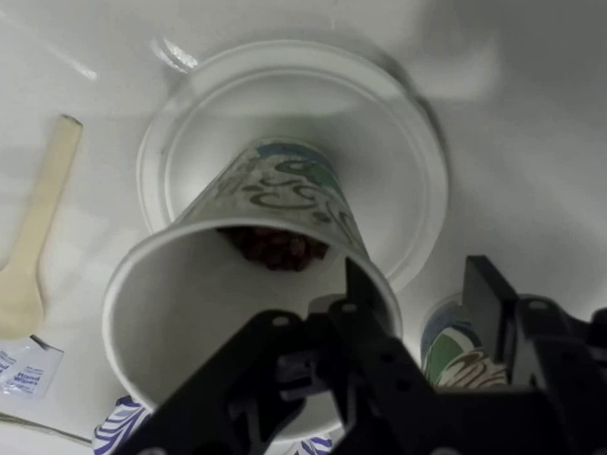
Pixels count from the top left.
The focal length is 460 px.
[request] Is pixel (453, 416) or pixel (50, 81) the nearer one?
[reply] pixel (453, 416)
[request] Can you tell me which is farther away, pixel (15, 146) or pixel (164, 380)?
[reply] pixel (15, 146)
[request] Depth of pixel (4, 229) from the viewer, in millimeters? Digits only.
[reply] 261
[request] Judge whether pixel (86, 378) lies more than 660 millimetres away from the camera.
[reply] no
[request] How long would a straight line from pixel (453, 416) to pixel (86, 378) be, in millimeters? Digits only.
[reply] 294
